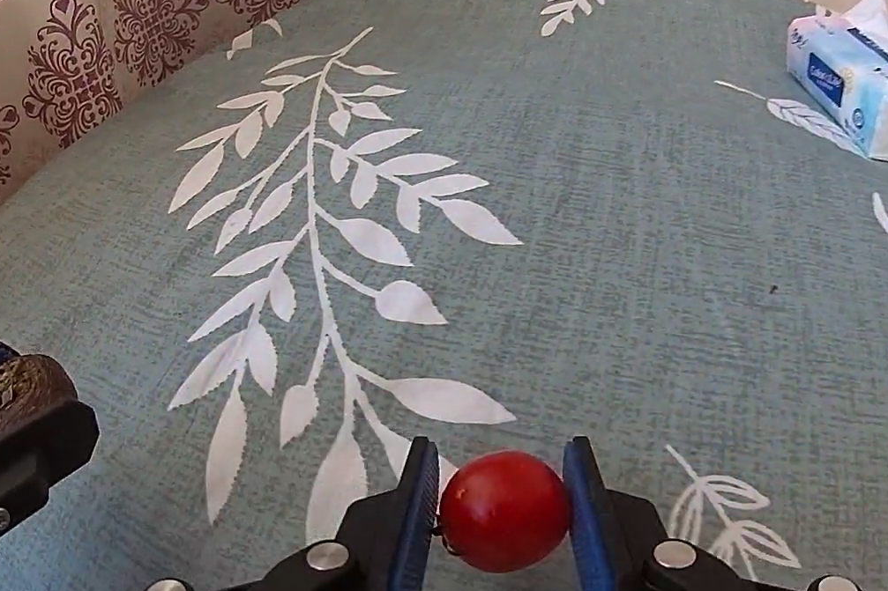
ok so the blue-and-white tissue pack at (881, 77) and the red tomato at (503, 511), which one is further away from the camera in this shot the blue-and-white tissue pack
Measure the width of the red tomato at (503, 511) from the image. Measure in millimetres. approx. 27 millimetres
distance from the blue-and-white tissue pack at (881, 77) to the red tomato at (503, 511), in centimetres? approx. 31.6 centimetres
